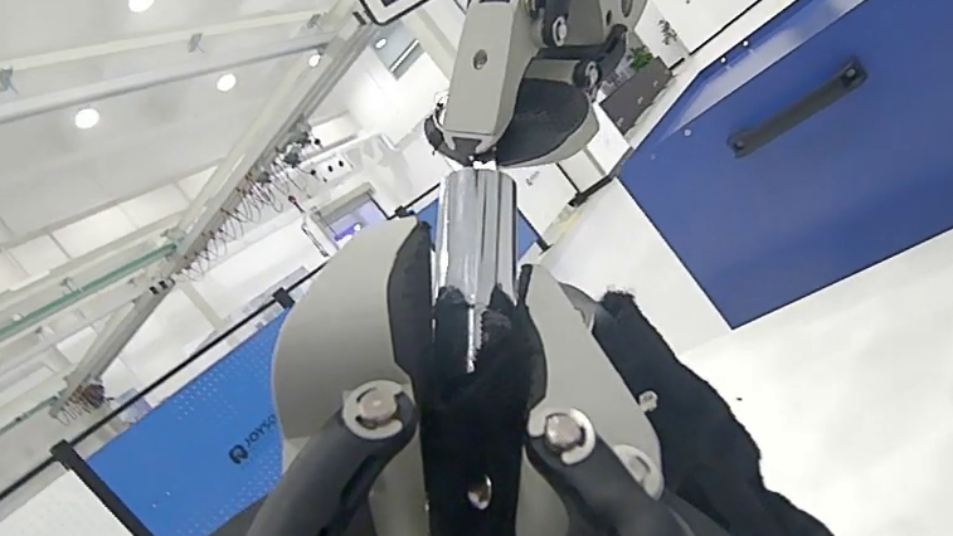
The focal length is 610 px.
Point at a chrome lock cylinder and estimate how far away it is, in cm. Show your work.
Position in the image: (475, 235)
Opposite edges: (439, 261), (516, 261)
Size in pixels = 516 - 439 = 77 px
Actual size ≈ 1.6 cm
Distance = focal length · actual size / size in pixels = 610 · 1.6 / 77 = 12.7 cm
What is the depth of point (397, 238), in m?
0.12
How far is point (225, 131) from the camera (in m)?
6.51
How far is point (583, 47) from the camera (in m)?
0.22
